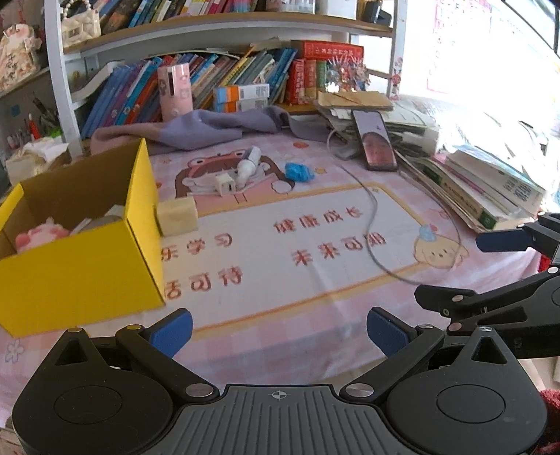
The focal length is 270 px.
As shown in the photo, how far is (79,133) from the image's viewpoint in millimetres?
550

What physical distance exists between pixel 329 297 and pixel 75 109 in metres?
0.756

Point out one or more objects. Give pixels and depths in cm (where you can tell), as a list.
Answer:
- pink plush toy [42, 236]
- pink checked tablecloth [280, 343]: 24.2 cm

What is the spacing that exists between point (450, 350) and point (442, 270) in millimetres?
286

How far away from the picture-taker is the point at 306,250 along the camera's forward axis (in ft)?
1.114

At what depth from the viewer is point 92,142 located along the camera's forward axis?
0.506 meters

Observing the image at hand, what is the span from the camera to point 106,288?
0.721 feet

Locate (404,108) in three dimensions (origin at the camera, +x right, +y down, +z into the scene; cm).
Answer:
(33.9, -33.0, 64.2)

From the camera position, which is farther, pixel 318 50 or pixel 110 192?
pixel 318 50

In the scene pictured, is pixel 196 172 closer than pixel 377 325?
No

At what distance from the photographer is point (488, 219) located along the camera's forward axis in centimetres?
36.6

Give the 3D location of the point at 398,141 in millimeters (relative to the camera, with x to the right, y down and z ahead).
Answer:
(261, -195, 547)

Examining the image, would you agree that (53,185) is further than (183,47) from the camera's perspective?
No

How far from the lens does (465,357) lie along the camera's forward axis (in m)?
0.061

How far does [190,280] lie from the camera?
296 millimetres

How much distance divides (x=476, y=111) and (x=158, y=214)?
1516 millimetres

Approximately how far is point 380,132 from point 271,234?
0.370m

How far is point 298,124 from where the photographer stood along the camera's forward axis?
0.651 meters
